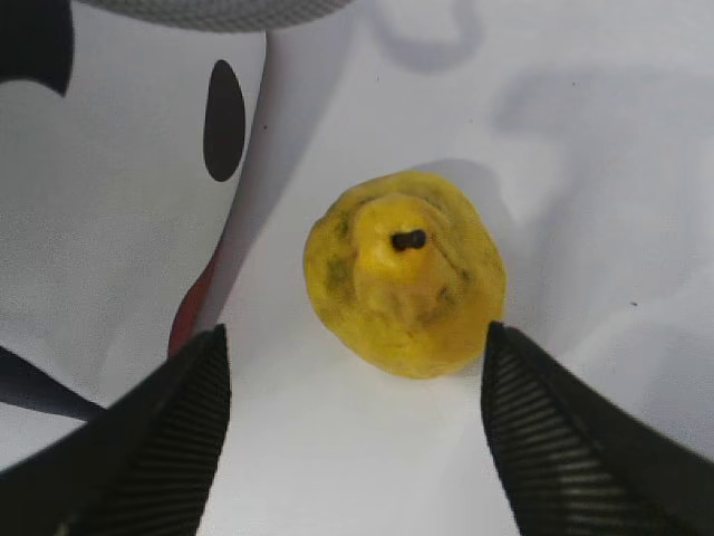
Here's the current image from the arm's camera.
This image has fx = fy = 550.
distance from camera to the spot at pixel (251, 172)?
Depth: 276mm.
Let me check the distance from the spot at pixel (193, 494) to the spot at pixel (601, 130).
It's about 221mm.
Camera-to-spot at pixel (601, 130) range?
It's 243mm away.
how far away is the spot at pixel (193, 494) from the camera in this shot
Close to 99mm.
